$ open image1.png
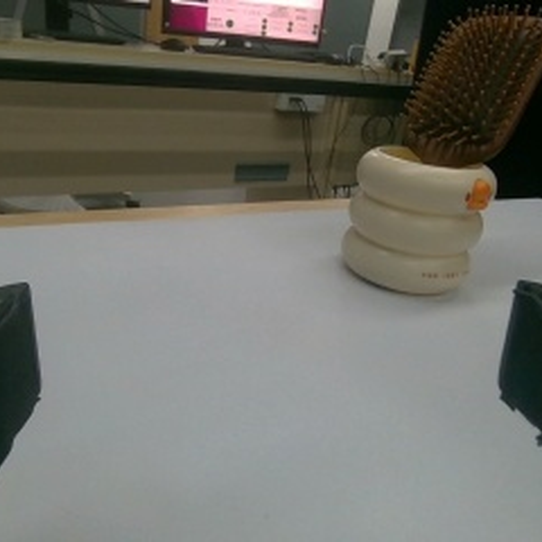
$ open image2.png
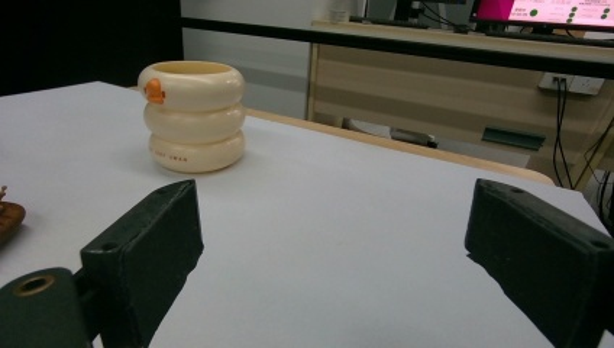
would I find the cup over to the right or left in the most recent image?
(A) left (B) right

A

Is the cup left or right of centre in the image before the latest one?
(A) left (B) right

B

